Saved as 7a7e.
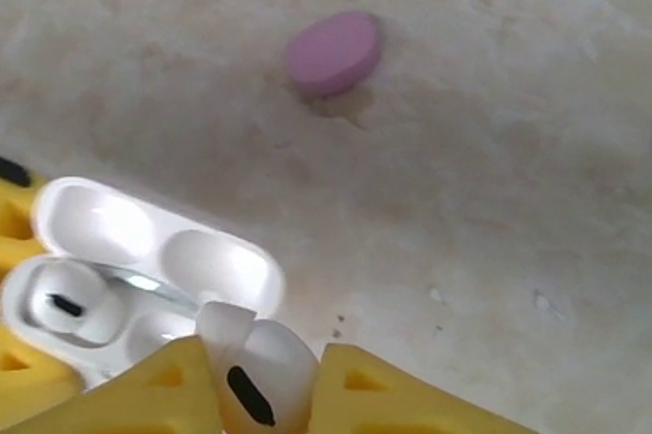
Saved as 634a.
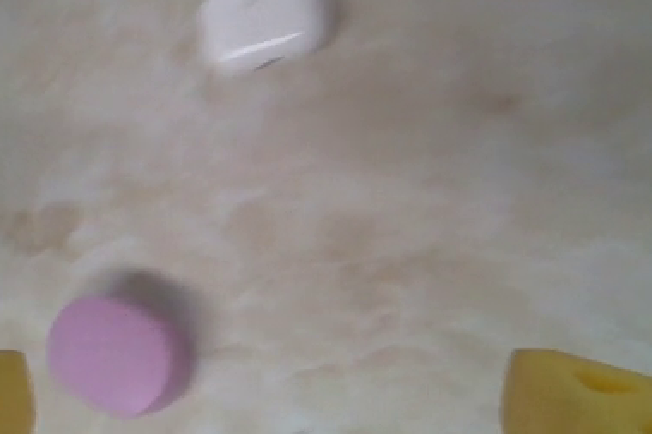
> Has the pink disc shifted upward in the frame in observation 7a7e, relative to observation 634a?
yes
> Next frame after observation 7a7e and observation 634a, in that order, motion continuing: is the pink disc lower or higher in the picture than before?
lower
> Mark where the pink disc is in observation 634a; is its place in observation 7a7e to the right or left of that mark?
right
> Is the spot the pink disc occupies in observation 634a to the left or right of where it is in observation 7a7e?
left
